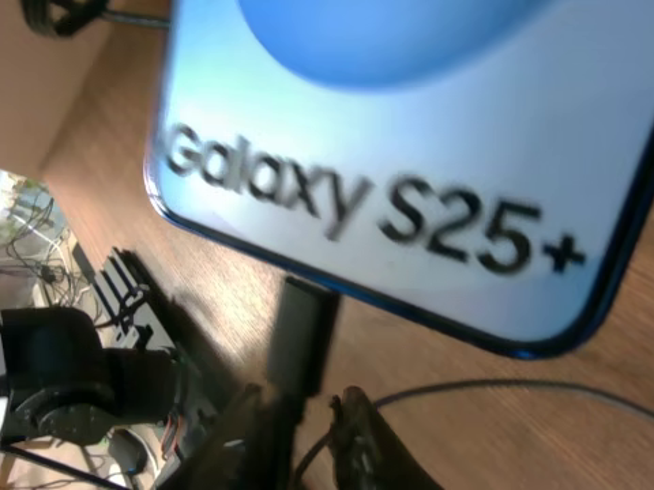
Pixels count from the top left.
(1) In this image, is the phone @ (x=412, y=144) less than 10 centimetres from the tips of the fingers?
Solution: Yes
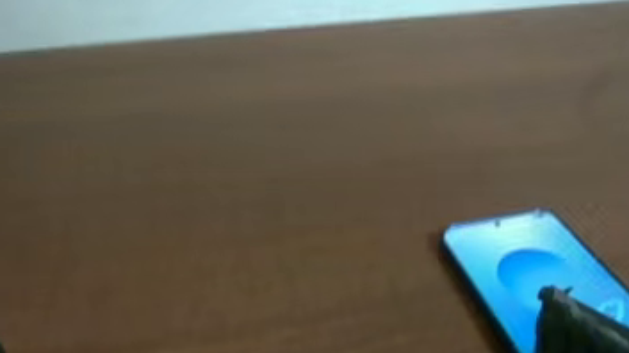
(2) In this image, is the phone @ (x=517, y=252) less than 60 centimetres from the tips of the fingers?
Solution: Yes
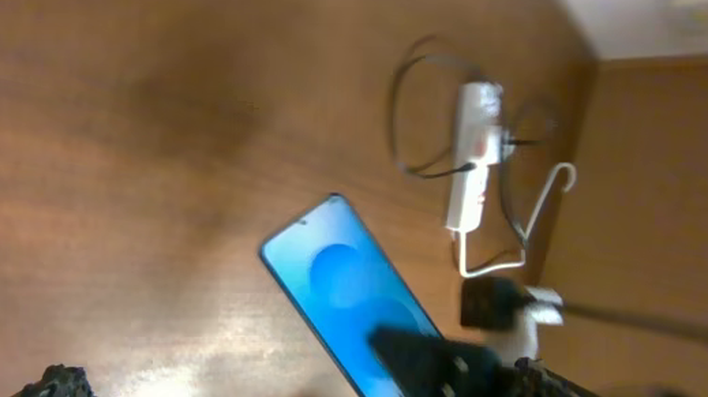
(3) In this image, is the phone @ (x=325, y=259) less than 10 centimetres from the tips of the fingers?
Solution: No
